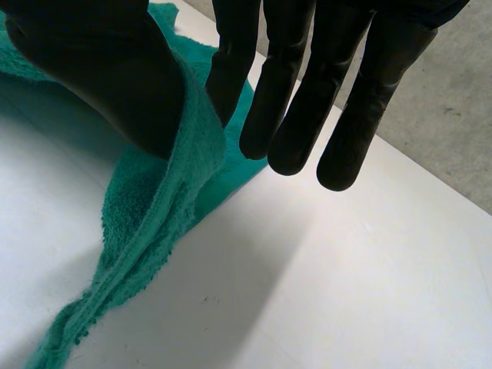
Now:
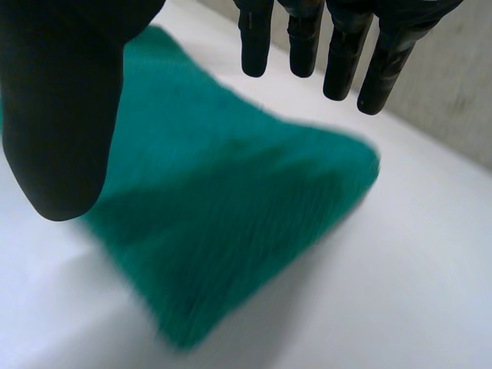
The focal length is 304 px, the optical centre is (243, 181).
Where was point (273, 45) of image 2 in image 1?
[183, 1]
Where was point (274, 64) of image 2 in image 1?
[182, 20]
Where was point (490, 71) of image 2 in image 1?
[365, 37]
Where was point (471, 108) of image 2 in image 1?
[352, 69]
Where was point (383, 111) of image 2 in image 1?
hidden
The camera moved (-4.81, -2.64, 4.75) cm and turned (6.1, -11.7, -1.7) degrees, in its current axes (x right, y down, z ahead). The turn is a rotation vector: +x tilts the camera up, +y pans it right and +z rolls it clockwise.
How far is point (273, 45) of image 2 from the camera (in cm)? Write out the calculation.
In image 1: (183, 1)
Lens distortion: small
Without the rotation = (183, 1) rotated by (-6.1, 11.7, 1.7) degrees = (252, 44)
Disparity in x = 252 - 273 = -21 px
Pixels from centre = 252 - 243 = 9 px
Depth = (focal length * move right - pixels from centre * move ahead) / disparity = (304 * (-4.81) - 9 * 4.75) / (-21) = (-1462.24 - 42.75) / (-21) = -1504.99 / (-21) = 71.7 cm
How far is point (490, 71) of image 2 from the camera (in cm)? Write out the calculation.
In image 1: (365, 37)
Lens distortion: small
Without the rotation = (365, 37) rotated by (-6.1, 11.7, 1.7) degrees = (441, 66)
Disparity in x = 441 - 490 = -49 px
Pixels from centre = 441 - 243 = 198 px
Depth = (focal length * move right - pixels from centre * move ahead) / disparity = (304 * (-4.81) - 198 * 4.75) / (-49) = (-1462.24 - 940.5) / (-49) = -2402.74 / (-49) = 49.0 cm
